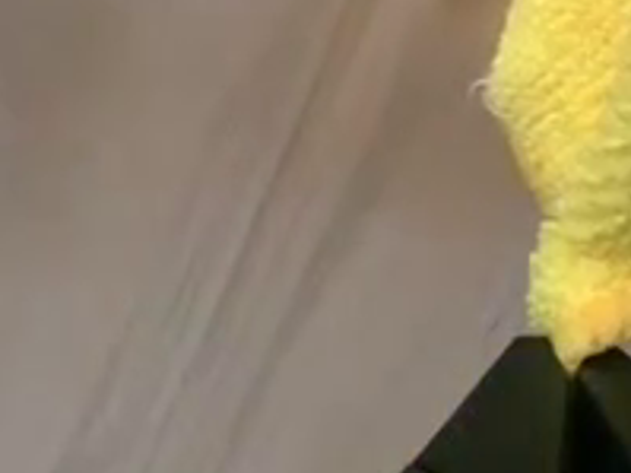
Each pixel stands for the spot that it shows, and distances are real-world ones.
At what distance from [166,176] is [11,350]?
35mm

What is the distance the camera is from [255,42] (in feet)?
0.45

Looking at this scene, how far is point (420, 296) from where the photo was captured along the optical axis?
0.488 feet

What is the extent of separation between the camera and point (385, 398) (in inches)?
6.09

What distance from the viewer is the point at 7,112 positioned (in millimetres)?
142

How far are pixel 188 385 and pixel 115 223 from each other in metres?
0.03

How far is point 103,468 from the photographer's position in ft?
0.53

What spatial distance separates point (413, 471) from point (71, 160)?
83 millimetres

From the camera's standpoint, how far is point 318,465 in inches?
6.26

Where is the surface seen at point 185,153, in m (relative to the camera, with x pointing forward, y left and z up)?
(0.142, 0.017, 0.011)

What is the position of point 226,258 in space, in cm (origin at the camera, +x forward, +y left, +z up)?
(14.8, 1.2, -0.3)

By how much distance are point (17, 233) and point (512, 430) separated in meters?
0.09

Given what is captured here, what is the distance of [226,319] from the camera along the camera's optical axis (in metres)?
0.15

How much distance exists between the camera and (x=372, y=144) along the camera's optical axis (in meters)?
0.14

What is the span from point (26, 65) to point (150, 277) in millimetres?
33

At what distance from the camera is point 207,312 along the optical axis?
5.94 inches

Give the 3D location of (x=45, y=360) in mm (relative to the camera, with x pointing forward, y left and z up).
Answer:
(154, 37, -17)

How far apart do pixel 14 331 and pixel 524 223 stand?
0.241 ft
